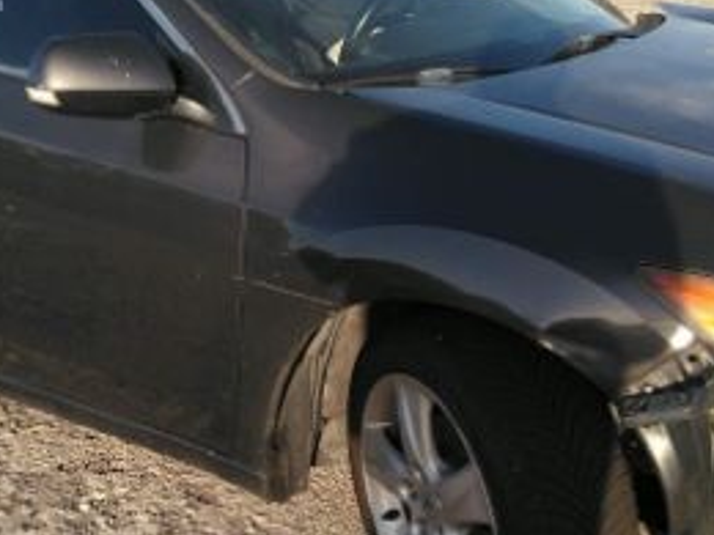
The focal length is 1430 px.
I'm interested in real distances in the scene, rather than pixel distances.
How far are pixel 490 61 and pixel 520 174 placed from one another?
74cm

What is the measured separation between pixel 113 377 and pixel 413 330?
2.86ft

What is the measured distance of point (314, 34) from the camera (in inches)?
132

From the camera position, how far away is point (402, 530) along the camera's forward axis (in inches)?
122

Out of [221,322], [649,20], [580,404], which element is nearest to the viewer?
[580,404]

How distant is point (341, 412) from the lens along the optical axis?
10.4 feet

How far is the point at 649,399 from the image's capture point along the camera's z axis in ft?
8.27

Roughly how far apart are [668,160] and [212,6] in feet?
3.73

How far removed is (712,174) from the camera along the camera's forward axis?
2.72 metres

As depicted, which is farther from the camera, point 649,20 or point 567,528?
point 649,20

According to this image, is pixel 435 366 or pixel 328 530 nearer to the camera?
pixel 435 366

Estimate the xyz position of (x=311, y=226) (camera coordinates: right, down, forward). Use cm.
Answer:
(-9, -9, 296)

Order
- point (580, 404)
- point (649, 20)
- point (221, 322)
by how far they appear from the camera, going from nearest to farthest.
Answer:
point (580, 404), point (221, 322), point (649, 20)

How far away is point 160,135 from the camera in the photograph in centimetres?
318

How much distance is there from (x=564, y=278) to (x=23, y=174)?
145cm

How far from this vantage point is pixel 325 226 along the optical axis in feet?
9.65

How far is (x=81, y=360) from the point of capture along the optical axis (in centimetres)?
345

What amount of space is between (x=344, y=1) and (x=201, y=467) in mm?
1200

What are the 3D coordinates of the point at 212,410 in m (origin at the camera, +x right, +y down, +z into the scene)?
(-0.33, 0.32, 3.23)

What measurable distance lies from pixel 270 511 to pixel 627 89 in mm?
1415

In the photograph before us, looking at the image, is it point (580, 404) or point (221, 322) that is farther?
point (221, 322)

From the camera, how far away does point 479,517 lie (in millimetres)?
2870

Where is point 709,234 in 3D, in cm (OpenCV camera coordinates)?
(64, -6, 258)
